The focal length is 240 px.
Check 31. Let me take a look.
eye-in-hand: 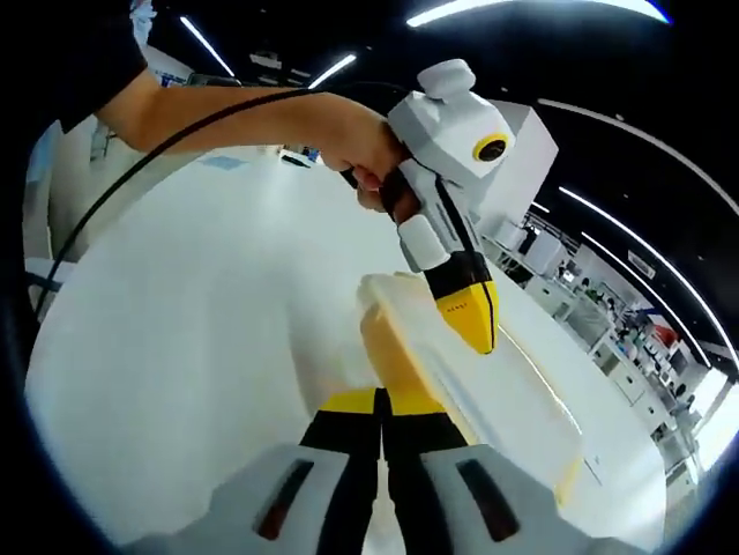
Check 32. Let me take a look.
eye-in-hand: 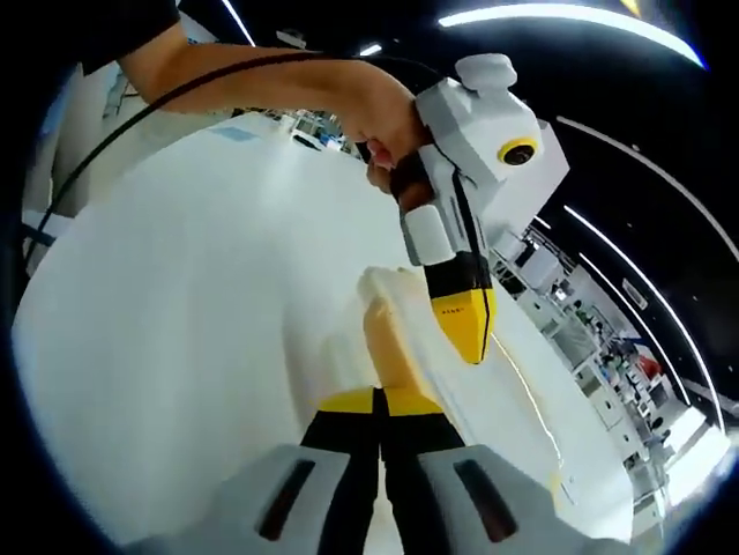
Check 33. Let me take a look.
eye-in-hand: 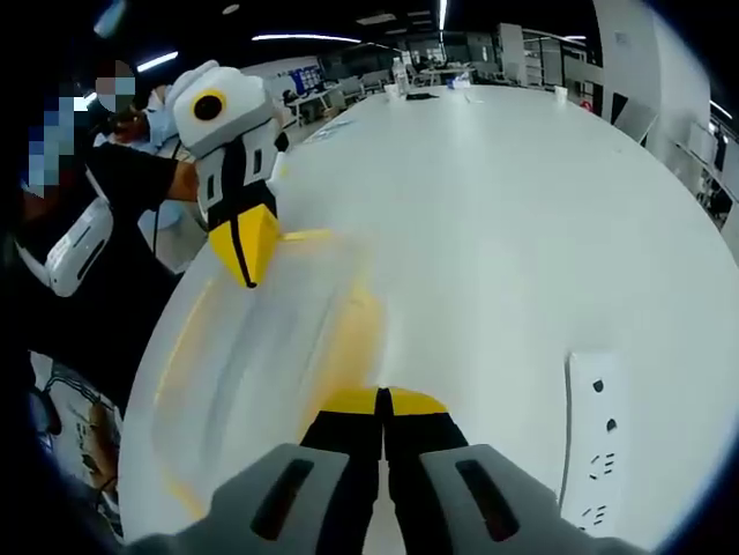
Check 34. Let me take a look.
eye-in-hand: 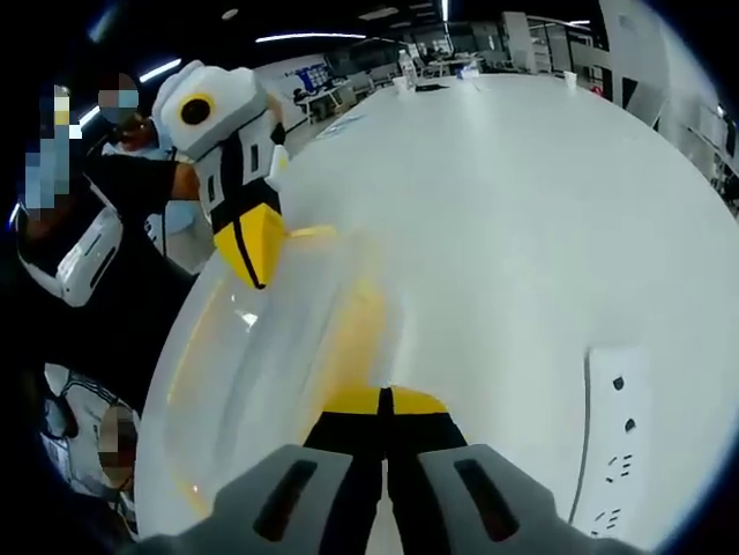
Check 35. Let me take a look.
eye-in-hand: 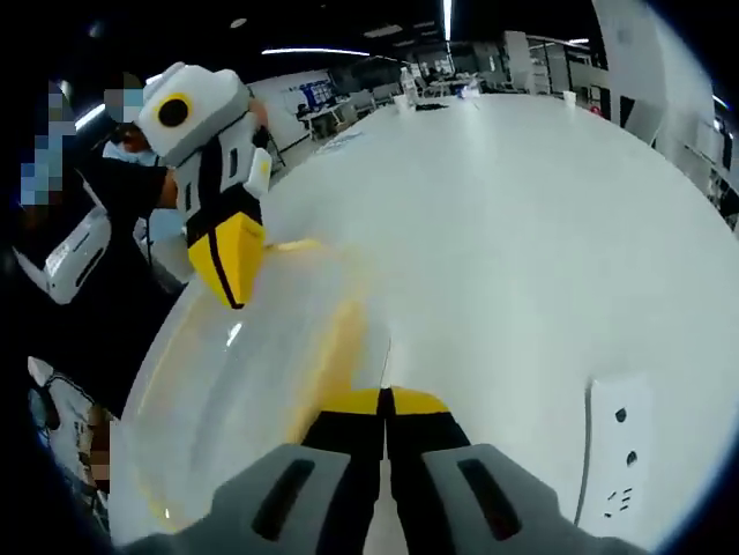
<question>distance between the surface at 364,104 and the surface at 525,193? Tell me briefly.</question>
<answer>Approximately 251.7 in.</answer>
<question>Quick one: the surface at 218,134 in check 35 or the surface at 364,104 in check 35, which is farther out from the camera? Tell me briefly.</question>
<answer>The surface at 364,104 in check 35 sits farther back.</answer>
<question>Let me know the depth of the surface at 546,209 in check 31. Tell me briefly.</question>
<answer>About 194.9 in.</answer>
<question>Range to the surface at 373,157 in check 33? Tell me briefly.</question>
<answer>Approximately 17.6 in.</answer>
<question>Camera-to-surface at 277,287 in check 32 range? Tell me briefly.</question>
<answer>Somewhere near 8.8 in.</answer>
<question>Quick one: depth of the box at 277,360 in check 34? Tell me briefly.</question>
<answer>Maybe 8.2 in.</answer>
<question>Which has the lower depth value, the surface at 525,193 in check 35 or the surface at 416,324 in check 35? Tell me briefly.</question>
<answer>It's the surface at 416,324 in check 35.</answer>
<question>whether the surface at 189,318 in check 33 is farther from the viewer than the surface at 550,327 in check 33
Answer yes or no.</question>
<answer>yes</answer>
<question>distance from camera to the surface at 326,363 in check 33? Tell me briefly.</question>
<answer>It's 7.6 in away.</answer>
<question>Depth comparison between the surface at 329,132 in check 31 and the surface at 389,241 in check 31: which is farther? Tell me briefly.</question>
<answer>The surface at 389,241 in check 31 is further.</answer>
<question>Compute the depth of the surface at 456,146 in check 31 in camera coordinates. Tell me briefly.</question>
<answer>Around 5.1 in.</answer>
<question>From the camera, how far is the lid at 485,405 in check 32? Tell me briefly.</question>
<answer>The depth is 10.4 in.</answer>
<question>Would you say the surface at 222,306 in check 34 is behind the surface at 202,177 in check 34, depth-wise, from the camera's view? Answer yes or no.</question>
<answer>yes</answer>
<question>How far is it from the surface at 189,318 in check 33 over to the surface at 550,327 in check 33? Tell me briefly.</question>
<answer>approx 17.3 in</answer>
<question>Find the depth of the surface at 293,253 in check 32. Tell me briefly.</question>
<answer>I'd say 11.1 in.</answer>
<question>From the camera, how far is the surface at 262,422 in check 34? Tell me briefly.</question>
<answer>Depth: 6.8 in.</answer>
